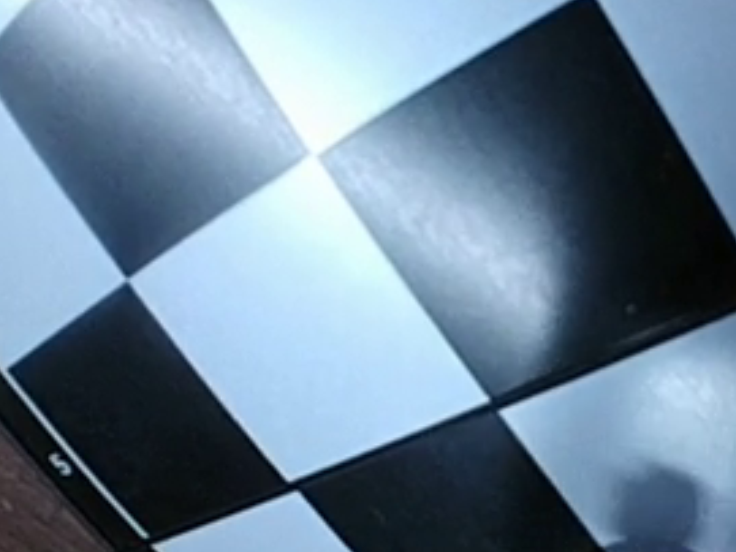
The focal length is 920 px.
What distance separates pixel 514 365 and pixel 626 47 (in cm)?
3.5

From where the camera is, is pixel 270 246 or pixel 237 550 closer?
pixel 270 246

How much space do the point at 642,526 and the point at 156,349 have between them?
2.40 inches

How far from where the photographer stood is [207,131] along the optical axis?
9.3 cm

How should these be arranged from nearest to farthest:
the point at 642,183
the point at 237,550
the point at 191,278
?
the point at 642,183 → the point at 191,278 → the point at 237,550

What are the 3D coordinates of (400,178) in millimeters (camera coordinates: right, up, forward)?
(3, 9, 88)

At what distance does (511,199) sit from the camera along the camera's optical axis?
8.4cm

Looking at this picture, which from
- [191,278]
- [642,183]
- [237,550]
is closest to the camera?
[642,183]

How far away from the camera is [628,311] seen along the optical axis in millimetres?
85

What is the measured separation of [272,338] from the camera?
0.338 ft

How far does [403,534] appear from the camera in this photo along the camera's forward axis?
111 mm

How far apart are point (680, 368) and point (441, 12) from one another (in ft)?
0.135

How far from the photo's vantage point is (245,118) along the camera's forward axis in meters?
0.091

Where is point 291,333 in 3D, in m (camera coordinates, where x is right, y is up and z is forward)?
(-0.008, -0.006, 0.102)

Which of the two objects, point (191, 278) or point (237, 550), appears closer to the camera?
point (191, 278)

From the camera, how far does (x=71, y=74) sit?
0.316ft

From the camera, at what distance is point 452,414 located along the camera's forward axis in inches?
3.91

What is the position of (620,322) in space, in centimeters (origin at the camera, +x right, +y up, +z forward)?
(2.4, -0.4, 8.6)

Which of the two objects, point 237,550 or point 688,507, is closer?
point 688,507

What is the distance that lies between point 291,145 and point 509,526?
50 mm

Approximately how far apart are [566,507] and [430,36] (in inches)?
2.13

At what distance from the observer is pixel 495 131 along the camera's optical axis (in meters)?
0.082

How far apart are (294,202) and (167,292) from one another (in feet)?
0.072
